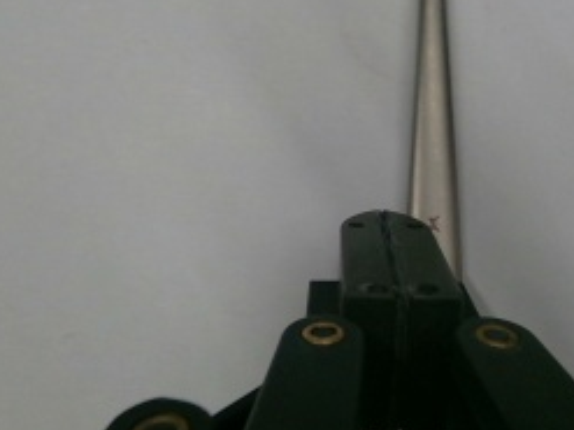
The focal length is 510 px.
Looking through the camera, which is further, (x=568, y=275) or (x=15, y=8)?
(x=15, y=8)

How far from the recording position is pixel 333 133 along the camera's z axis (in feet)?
0.395

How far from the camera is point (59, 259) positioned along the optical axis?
11.6cm

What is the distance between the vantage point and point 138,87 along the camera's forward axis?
0.126 m

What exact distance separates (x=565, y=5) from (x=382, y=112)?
5.9cm

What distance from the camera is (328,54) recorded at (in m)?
0.126

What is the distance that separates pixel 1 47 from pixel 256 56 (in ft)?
0.209

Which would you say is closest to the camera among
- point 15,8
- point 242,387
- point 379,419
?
point 379,419

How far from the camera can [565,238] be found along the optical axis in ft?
0.363

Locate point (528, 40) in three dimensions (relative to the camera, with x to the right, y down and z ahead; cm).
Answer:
(6.2, -4.5, 12.5)

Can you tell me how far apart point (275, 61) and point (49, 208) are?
6.3 cm

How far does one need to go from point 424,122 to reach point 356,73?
2.1 centimetres

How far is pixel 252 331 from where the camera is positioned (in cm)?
10.9

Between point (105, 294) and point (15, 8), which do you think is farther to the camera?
point (15, 8)

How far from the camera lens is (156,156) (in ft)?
0.397

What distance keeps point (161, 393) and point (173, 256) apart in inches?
1.14

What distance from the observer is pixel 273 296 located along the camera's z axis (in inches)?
4.35

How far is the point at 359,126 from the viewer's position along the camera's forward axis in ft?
0.395

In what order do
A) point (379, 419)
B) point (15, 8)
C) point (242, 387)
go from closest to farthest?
point (379, 419), point (242, 387), point (15, 8)

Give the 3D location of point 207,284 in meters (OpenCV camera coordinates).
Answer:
(-0.017, 0.015, 0.112)

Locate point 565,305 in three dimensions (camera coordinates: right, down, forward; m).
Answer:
(0.062, 0.020, 0.106)
